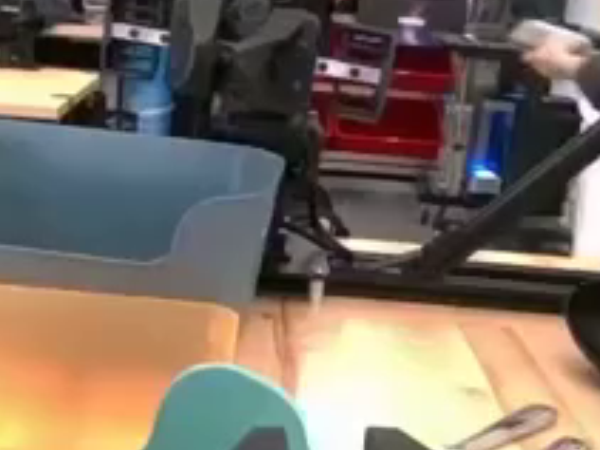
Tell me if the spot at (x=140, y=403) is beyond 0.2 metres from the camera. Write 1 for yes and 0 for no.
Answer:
1
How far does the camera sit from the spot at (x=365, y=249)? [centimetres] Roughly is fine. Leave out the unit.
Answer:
86
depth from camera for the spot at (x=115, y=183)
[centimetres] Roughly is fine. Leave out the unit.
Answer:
69
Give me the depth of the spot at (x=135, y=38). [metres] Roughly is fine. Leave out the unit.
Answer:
0.61
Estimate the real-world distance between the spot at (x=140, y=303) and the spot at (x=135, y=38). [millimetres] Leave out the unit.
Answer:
192
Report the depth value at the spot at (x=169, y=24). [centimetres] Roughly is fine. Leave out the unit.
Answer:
61
